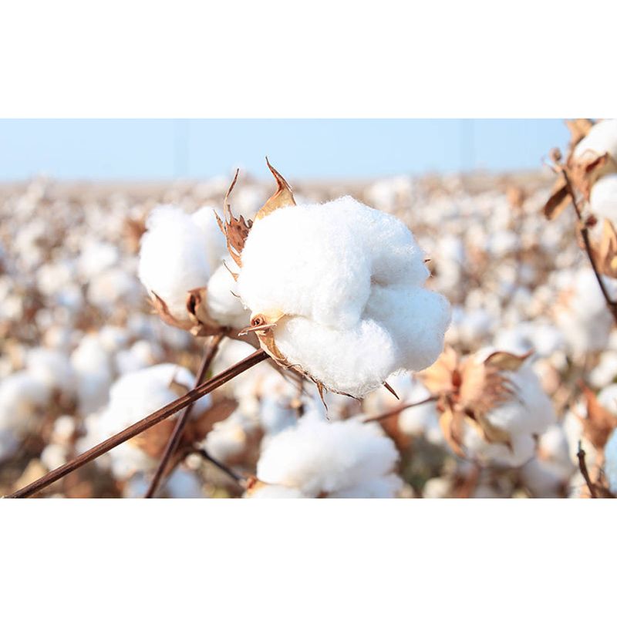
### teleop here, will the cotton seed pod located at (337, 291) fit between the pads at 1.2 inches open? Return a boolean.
false

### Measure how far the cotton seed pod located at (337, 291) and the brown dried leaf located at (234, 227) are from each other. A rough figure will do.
approx. 2 inches

